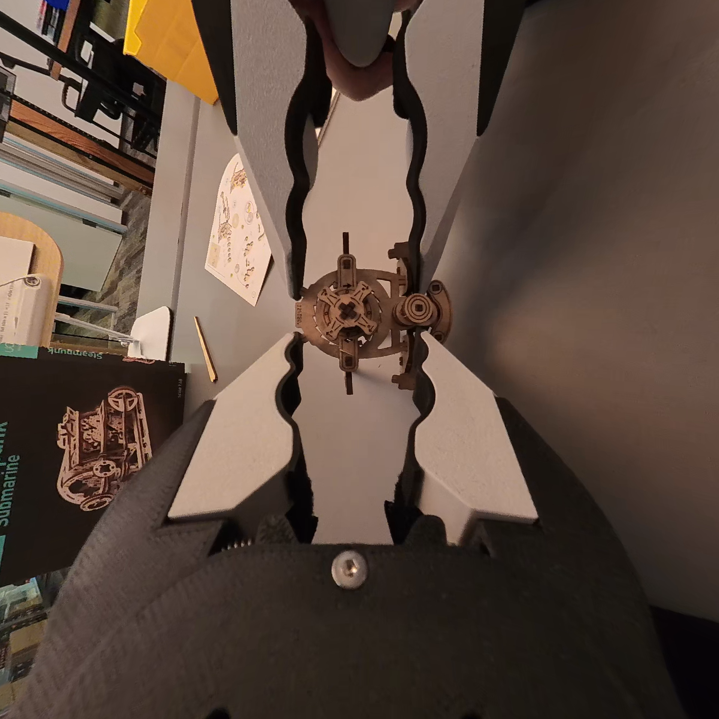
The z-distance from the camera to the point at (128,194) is 360.3 cm.
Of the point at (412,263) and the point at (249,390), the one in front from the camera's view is the point at (249,390).
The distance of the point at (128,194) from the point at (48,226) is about 89.3 cm.
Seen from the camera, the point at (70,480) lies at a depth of 28.2 cm.
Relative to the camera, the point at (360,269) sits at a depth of 14.1 cm.
